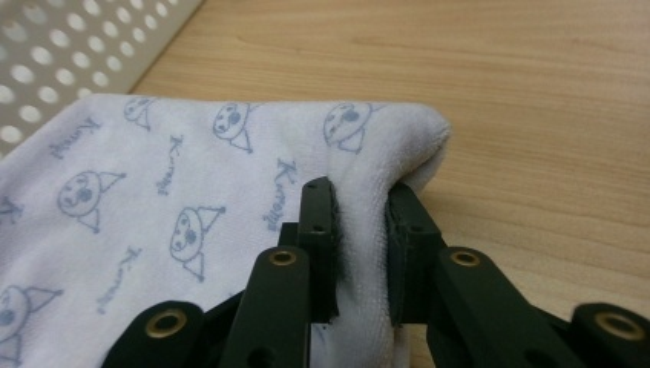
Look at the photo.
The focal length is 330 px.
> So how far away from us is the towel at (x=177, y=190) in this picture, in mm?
125
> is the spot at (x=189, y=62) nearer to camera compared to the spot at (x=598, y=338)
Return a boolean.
false
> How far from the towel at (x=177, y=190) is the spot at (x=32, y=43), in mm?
140
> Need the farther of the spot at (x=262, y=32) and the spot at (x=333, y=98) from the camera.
spot at (x=262, y=32)
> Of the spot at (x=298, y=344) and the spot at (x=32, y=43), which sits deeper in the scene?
spot at (x=32, y=43)
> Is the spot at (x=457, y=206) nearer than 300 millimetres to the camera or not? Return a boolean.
true
